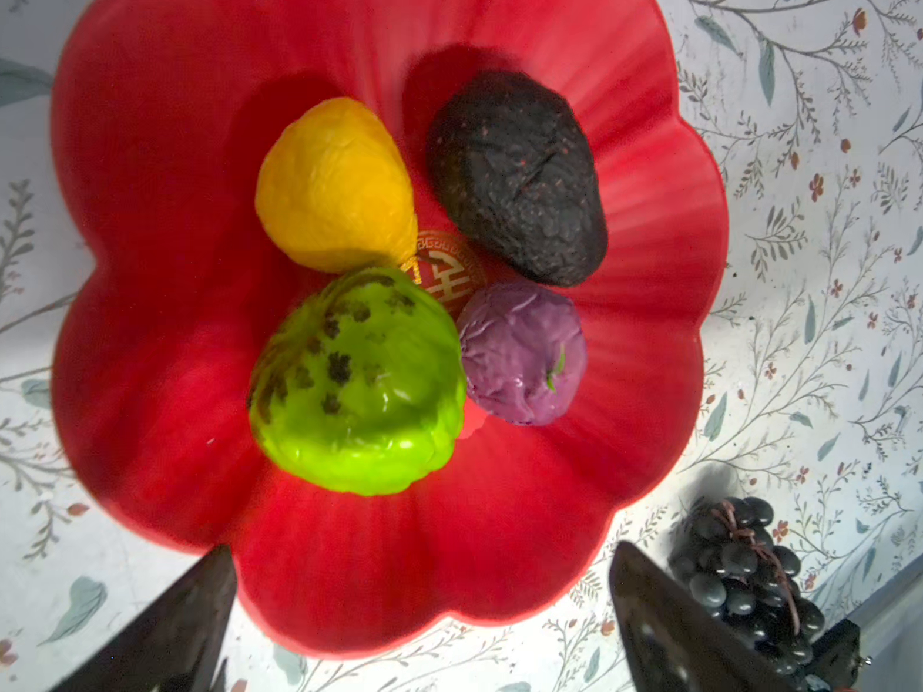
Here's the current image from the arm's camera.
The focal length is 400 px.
Tell me which way the fruit bowl at (x=191, y=71) should move sideways to be centred in the frame. right
Is the bright green bumpy fruit at (x=359, y=385) narrow enough for the robot's fingers, which open to 10 cm? True or false? True
Judging by the photo, is the fruit bowl at (x=191, y=71) more to the left or more to the right than the bright green bumpy fruit at (x=359, y=385)? left
